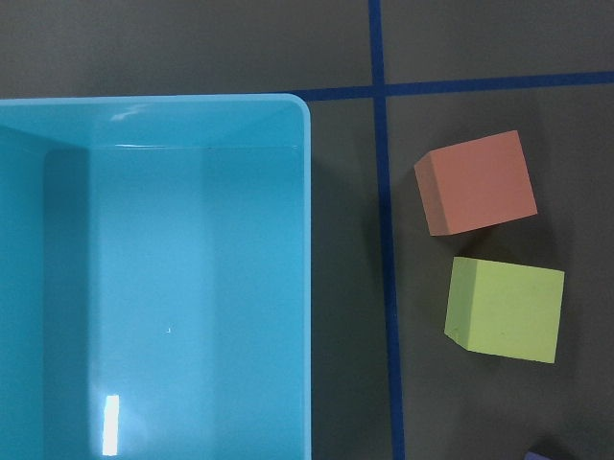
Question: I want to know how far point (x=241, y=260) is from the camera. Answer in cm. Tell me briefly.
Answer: Looks like 36.9 centimeters.

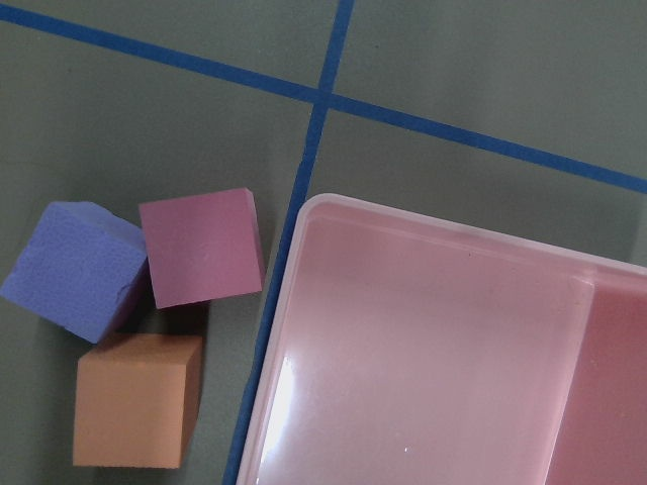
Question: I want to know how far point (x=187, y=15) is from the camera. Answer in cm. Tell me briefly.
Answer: Looks like 30.2 centimeters.

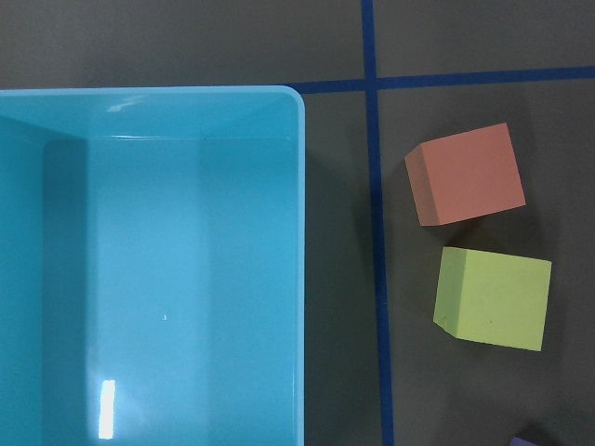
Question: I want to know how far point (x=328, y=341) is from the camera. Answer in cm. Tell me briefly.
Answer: Looks like 36.5 centimeters.

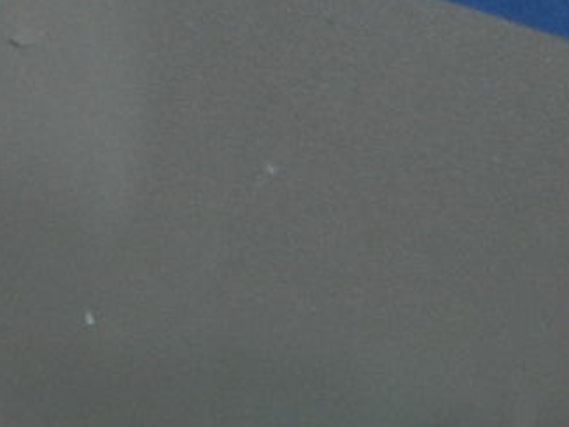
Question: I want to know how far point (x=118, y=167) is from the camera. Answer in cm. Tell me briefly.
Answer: Looks like 15.0 centimeters.

